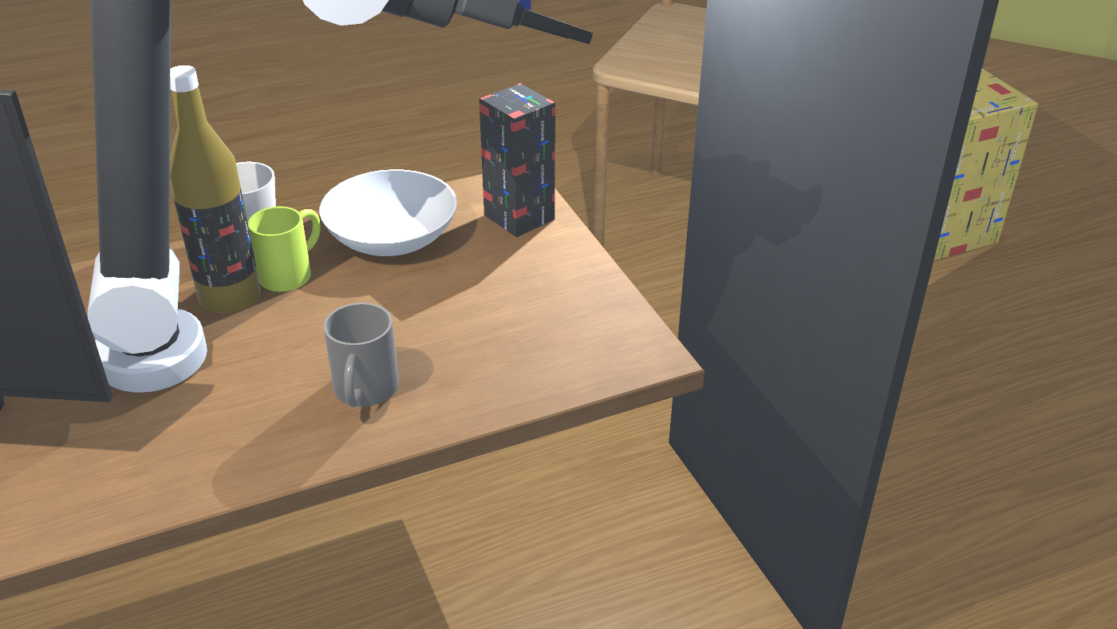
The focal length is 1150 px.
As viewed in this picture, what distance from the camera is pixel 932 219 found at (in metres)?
1.309

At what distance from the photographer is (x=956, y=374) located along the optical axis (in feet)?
7.730

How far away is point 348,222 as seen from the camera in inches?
60.12

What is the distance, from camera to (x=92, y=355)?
111.1cm

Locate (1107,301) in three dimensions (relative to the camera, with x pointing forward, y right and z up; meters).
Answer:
(2.553, 1.221, 0.029)

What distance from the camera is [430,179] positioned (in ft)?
5.085

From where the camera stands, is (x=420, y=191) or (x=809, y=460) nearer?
(x=420, y=191)

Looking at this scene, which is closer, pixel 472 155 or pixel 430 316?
pixel 430 316

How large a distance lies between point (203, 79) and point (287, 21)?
0.447m

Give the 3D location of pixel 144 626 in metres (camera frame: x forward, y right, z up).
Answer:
(1.862, -0.670, -0.505)

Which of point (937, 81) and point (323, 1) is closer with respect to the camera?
point (323, 1)

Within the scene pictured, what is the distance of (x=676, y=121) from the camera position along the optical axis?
10.480ft

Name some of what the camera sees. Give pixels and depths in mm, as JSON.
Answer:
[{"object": "box", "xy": [518, 158], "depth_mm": 1453}, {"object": "bowl", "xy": [388, 211], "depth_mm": 1559}]

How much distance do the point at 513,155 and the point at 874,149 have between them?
44.1 cm

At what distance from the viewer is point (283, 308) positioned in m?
1.402

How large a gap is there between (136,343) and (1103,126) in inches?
110.73

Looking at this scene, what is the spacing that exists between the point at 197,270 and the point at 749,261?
2.634 feet

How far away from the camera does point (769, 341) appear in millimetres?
1729
